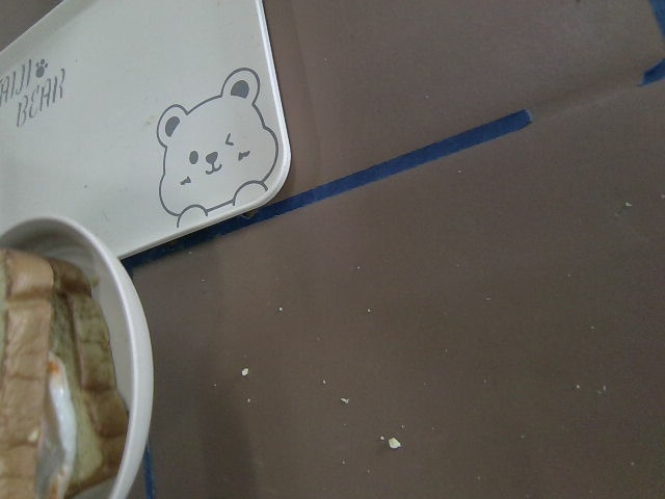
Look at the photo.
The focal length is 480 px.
### how far away is the surface at (371, 132) from the camera in this shot
Give it in cm.
Roughly 30.6 cm from the viewpoint.

### Distance of the surface at (636, 248) from the lens? Give it in cm.
I'd say 23.2 cm.

### Is the gap between the camera and the surface at (246, 160) smaller than 68 cm? (Y/N)
Y

### How far into the scene is the surface at (219, 426), counting from the camera? Give it in cm.
That's 34.2 cm.

### Less than 80 cm from the camera: is that where the surface at (164, 408) is? (Y/N)
Y

### Find the depth of the surface at (47, 190). Give it in cm.
About 46.5 cm from the camera.

